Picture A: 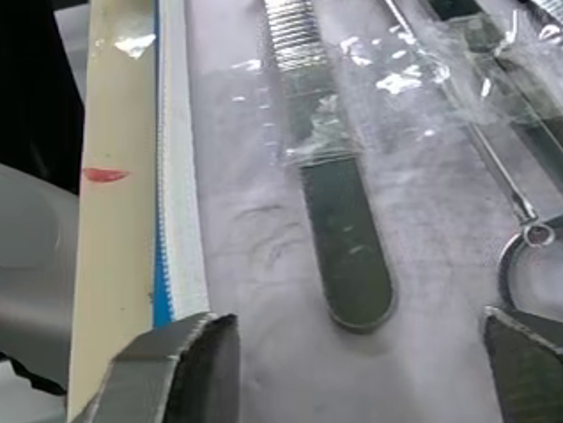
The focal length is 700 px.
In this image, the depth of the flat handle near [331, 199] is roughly 12.6 cm.
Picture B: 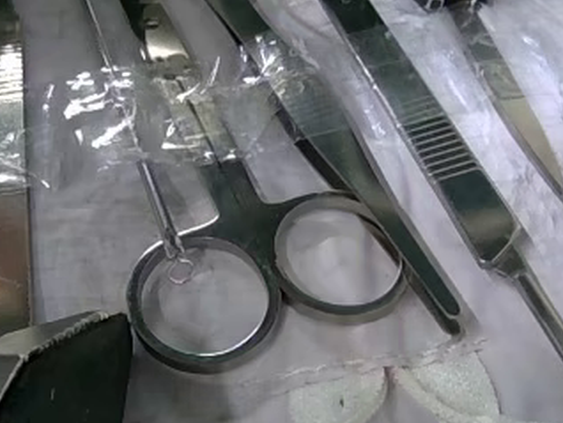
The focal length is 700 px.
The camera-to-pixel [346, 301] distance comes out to 10.3 cm.
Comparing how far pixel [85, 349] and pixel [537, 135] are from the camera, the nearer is pixel [85, 349].
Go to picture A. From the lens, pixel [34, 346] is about 30.9 cm away.
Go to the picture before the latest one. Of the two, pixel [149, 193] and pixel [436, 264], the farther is pixel [149, 193].
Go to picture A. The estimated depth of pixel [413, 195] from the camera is 12.5 cm.
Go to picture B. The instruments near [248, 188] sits 12.0 cm from the camera.
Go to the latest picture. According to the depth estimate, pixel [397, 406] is 8.9 cm from the camera.
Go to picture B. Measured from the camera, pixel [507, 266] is 10.7 cm away.
